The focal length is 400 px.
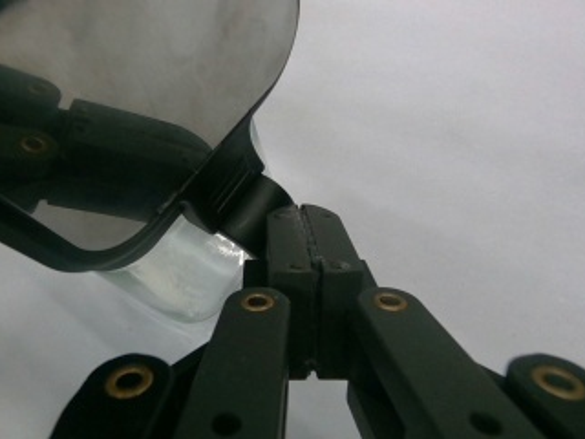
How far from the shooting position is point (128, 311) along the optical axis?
0.17 meters

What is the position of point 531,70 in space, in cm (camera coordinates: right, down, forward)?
(10.8, -6.8, 18.7)

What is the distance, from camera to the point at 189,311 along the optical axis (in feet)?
0.53

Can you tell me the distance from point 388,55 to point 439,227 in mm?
101

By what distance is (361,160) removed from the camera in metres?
0.18

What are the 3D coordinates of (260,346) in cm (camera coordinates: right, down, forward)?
(-0.5, 1.9, 6.0)

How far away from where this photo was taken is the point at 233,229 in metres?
0.10

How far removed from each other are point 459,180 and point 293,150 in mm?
74

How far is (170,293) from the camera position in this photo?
0.17 meters

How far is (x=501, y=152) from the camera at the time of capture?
0.557 feet

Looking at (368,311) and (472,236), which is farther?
(472,236)

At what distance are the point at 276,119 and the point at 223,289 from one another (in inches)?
3.58

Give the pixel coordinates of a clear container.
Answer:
(174, 275)

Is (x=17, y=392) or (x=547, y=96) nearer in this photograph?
(x=17, y=392)

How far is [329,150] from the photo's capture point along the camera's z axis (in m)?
0.19

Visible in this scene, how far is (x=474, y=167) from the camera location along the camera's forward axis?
0.17m

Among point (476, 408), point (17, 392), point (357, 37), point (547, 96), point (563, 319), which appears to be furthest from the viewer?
point (357, 37)

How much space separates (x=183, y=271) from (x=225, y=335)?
0.11 m
